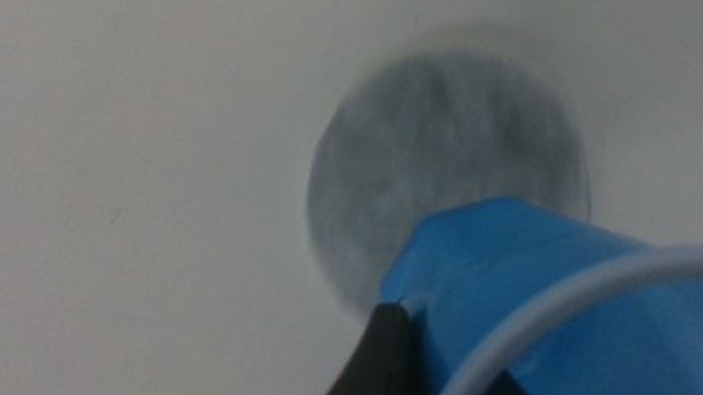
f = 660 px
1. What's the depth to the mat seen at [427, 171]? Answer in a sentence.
The distance from the camera to the mat seen at [427, 171] is 20.9 cm.
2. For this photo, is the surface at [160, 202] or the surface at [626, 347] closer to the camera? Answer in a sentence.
Between the surface at [626, 347] and the surface at [160, 202], the nearer to the camera turns out to be the surface at [626, 347].
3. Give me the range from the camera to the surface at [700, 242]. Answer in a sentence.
Relative to the camera, the surface at [700, 242] sits at a depth of 21.8 cm.
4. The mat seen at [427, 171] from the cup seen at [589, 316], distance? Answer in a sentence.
The distance of the mat seen at [427, 171] from the cup seen at [589, 316] is about 6.5 cm.
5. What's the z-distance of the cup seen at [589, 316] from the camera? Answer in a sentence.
The distance between the lens and the cup seen at [589, 316] is 18.2 cm.
